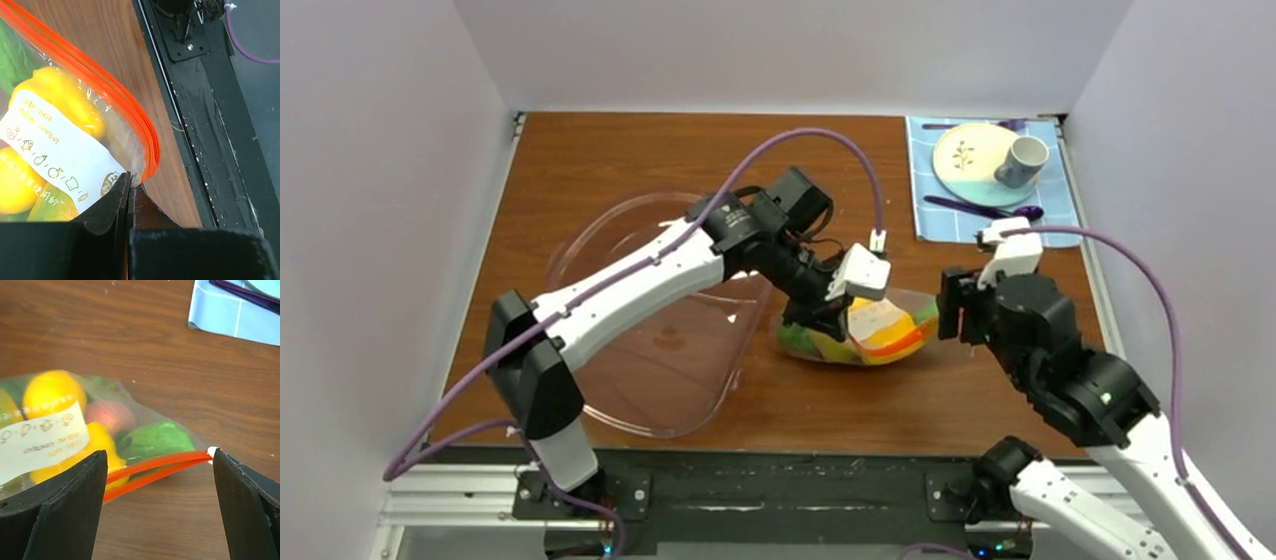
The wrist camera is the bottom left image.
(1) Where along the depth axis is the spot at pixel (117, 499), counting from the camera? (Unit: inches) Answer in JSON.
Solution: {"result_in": 14.6}
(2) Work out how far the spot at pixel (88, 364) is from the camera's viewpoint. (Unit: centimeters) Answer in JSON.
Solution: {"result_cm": 42.2}
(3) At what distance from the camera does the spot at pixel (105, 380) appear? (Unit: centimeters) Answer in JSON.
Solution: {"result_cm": 41.4}
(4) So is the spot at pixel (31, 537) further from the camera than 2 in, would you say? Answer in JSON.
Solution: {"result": true}
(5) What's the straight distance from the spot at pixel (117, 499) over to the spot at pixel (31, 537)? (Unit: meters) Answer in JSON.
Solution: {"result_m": 0.315}
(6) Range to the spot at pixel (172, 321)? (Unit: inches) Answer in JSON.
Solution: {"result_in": 17.0}
